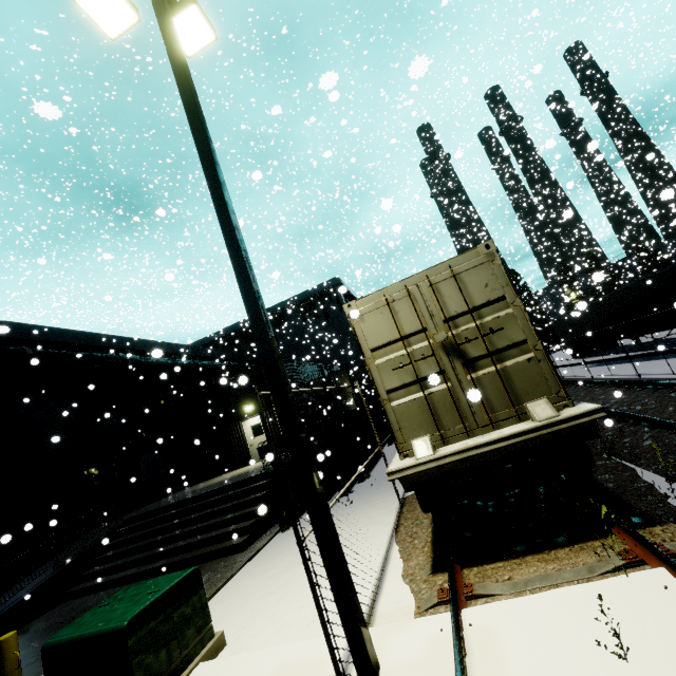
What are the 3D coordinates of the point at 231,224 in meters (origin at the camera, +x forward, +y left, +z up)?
(4.19, 1.32, 1.41)

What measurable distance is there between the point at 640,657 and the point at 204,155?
6536mm

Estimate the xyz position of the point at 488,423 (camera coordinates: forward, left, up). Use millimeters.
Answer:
(4938, -2199, -1242)

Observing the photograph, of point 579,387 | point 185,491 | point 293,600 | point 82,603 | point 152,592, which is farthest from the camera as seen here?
point 185,491

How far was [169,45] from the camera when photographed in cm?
484

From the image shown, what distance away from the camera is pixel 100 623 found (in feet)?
13.6

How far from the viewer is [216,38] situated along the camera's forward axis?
6.31 metres

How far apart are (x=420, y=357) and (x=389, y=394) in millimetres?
779

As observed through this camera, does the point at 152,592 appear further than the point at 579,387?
No

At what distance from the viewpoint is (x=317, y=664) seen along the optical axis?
3668 millimetres

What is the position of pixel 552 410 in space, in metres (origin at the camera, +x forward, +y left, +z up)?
(4.46, -2.84, -0.96)

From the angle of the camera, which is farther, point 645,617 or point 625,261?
point 625,261

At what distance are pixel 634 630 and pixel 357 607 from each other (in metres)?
2.32

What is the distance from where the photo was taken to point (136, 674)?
3846 mm

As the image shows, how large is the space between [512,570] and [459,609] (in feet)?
3.36

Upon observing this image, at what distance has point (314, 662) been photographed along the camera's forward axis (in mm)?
3723

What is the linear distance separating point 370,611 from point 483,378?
345 centimetres

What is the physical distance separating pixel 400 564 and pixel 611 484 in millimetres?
3639

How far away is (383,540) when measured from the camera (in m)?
6.66

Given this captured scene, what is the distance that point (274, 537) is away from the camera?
9492 millimetres

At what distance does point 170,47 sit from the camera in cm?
483

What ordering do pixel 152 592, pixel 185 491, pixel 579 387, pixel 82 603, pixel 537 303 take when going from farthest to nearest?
1. pixel 537 303
2. pixel 185 491
3. pixel 579 387
4. pixel 82 603
5. pixel 152 592

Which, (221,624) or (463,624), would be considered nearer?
(463,624)
